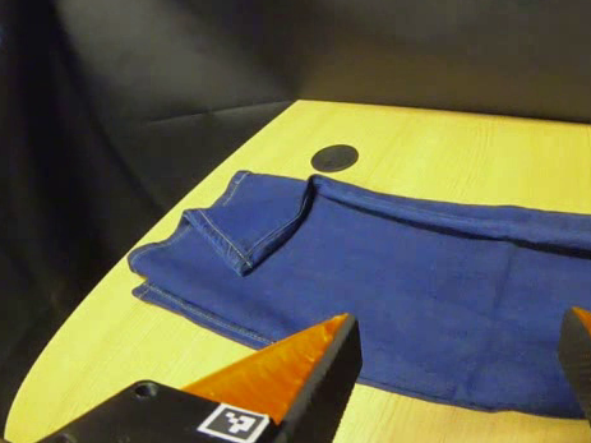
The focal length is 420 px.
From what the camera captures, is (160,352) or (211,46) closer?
(160,352)

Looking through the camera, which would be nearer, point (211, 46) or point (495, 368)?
point (495, 368)

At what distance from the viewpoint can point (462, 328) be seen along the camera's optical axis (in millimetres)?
255

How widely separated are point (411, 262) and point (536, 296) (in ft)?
0.336

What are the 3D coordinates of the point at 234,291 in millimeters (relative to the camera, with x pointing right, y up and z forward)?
(-54, -66, 339)

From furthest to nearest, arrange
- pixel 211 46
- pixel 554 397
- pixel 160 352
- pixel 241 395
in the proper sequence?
1. pixel 211 46
2. pixel 160 352
3. pixel 554 397
4. pixel 241 395

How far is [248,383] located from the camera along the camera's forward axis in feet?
0.369

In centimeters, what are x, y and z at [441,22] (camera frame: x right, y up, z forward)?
(14.6, 24.8, 37.6)

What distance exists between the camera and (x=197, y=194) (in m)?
0.482

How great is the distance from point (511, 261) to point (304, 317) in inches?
6.55

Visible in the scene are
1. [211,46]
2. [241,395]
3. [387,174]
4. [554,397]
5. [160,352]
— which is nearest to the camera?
[241,395]

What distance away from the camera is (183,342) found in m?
0.316

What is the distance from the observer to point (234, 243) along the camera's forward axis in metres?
0.371

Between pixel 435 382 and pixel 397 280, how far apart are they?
0.100m

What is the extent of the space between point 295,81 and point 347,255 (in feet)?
1.099

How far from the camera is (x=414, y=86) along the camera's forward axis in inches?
18.38

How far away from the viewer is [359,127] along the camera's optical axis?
50.5cm

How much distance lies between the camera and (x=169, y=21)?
1.834ft

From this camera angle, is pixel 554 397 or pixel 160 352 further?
pixel 160 352

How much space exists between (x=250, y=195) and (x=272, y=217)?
0.056 m

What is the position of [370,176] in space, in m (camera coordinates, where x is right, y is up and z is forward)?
(0.079, 0.053, 0.423)

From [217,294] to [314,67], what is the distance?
0.360 meters

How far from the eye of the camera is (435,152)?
0.424 m
